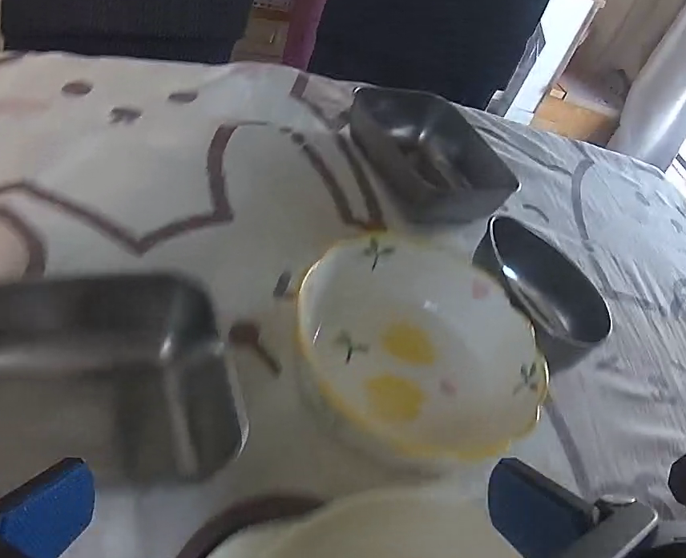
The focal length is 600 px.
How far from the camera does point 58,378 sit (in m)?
0.27

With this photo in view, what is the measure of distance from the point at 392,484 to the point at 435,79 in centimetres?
95.3

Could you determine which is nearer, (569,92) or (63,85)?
(63,85)

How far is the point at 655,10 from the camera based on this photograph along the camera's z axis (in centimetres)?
260.5

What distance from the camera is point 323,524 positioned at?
0.20 meters

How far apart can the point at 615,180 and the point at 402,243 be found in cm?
42.6

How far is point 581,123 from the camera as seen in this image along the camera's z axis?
2.65m

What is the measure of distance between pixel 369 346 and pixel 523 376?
9.4cm

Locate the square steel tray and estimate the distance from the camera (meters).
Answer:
[81, 374], 0.279 meters

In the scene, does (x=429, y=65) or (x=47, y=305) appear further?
(x=429, y=65)

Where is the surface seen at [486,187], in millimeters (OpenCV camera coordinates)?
(120, -77, 490)

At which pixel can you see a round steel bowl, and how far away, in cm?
[550, 293], 43.2 cm

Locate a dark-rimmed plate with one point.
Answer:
(205,542)

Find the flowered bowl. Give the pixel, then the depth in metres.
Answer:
[417, 357], 0.354 metres

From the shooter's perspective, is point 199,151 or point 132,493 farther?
point 199,151

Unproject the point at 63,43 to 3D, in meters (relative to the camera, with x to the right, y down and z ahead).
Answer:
(-0.414, -0.367, 0.793)

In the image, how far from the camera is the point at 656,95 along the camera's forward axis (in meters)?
2.53

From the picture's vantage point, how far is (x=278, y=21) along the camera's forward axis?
6.548 ft

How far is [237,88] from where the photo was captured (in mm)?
508

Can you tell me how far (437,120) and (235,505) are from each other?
0.39m

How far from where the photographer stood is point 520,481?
0.12 m
